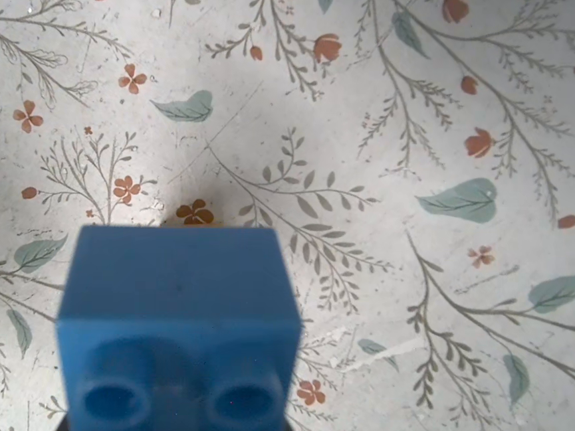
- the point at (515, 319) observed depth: 25 cm
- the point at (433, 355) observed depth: 25 cm
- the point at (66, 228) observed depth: 21 cm
